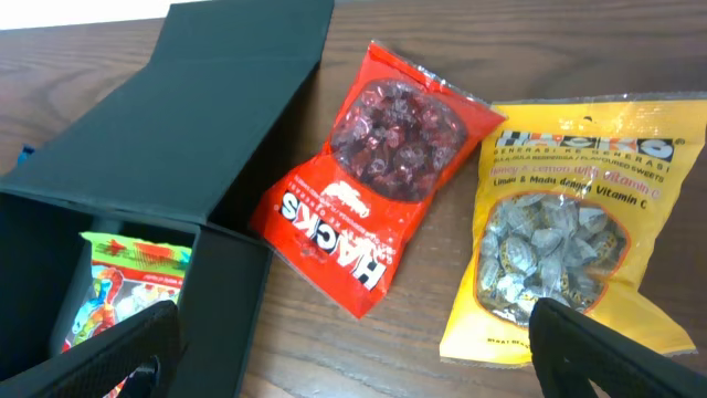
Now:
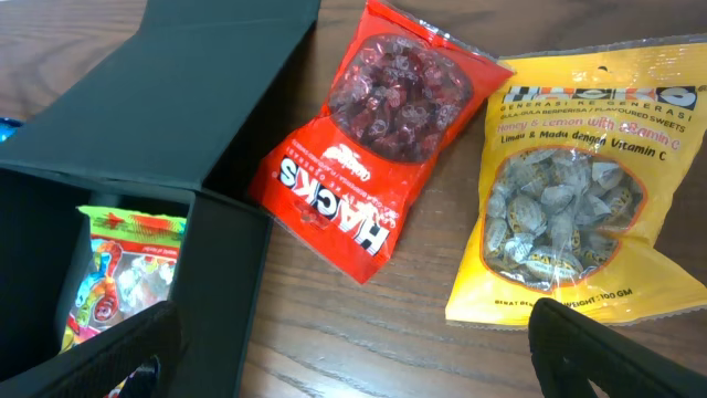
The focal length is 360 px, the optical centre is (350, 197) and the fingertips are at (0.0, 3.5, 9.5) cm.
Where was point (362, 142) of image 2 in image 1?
[362, 180]
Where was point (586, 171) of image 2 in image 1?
[573, 215]
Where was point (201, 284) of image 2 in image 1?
[202, 314]
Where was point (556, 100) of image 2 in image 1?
[545, 146]
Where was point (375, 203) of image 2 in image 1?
[373, 240]
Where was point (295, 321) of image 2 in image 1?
[291, 352]
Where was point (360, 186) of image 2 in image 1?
[359, 222]
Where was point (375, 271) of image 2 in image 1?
[371, 305]
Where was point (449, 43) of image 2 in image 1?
[445, 89]
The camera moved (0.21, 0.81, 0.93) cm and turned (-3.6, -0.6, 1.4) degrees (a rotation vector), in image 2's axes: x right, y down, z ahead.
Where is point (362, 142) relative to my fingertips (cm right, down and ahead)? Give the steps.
In image 1: (362, 180)
Lens distortion: small
Without the rotation = (362, 180) rotated by (3.6, 0.6, -1.4) degrees = (365, 157)
Disparity in y = 157 - 142 = 15 px
Pixels from centre = 157 - 197 = -40 px
Depth = (focal length * move down - pixels from centre * move ahead) / disparity = (360 * 0.81 - (-40) * 0.93) / 15 = (291.6 - (-37.2)) / 15 = 328.8 / 15 = 21.9 cm
Right of the camera = (x - centre x) * depth / focal length = (362 - 350) * 21.9 / 360 = 0.7 cm
Down from the camera = (y - centre y) * depth / focal length = (142 - 197) * 21.9 / 360 = -3.3 cm
From the fingertips = (right, down, depth) - fingertips = (0.7, -3.3, 21.9) - (0.0, 3.5, 9.5) = (0.7, -6.8, 12.4) cm
If I closed now, would that point be between the fingertips? no
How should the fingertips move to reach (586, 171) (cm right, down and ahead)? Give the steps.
In image 1: (573, 215)
Lens distortion: small
Without the rotation = (573, 215) rotated by (3.6, 0.6, -1.4) degrees = (578, 187)
Disparity in y = 187 - 171 = 16 px
Pixels from centre = 187 - 197 = -10 px
Depth = (focal length * move down - pixels from centre * move ahead) / disparity = (360 * 0.81 - (-10) * 0.93) / 16 = (291.6 - (-9.3)) / 16 = 300.9 / 16 = 18.8 cm
Right of the camera: about 12.5 cm
Down from the camera: about -1.4 cm
From the fingertips = (right, down, depth) - fingertips = (12.5, -1.4, 18.8) - (0.0, 3.5, 9.5) = (12.5, -4.9, 9.3) cm
If I closed now, would that point be between the fingertips? no
